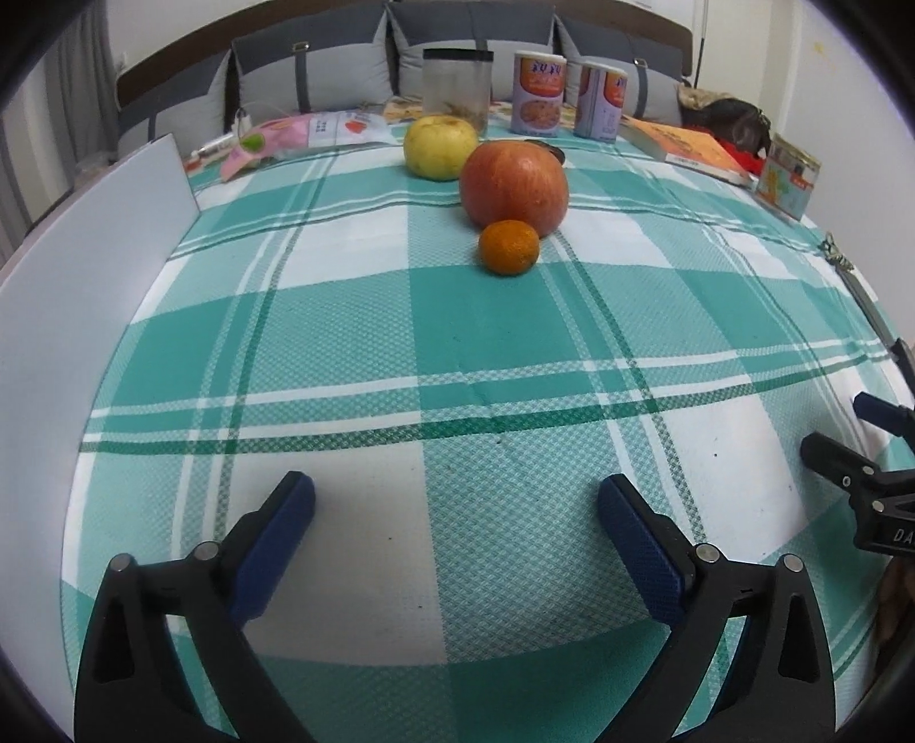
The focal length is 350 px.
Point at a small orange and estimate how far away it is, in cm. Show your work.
Position in the image: (508, 248)
Edge pixels: (477, 248), (540, 248)
Apparent size = 540 - 477 = 63 px
True size ≈ 3.2 cm
Distance from the camera = focal length * true size / apparent size = 350 * 3.2 / 63 = 17.8 cm
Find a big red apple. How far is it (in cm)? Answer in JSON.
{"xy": [513, 189], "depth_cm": 17.0}
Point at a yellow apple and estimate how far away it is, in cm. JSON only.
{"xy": [438, 146], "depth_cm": 23.2}
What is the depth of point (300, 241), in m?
0.209
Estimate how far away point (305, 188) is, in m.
0.268
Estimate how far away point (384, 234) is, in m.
0.207
